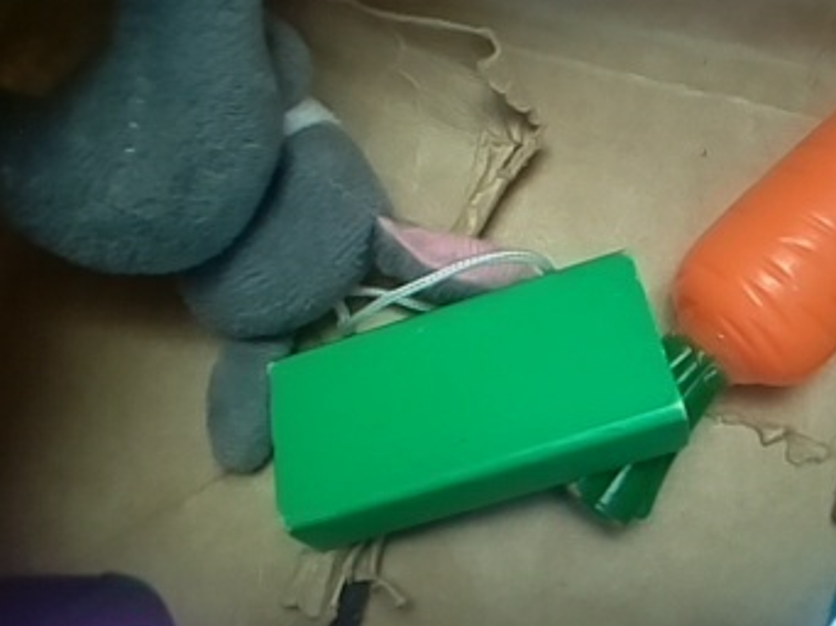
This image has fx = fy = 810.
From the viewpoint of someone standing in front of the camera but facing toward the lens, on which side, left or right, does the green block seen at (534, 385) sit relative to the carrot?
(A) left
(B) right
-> (B)
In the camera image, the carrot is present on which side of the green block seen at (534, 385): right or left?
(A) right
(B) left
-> (A)
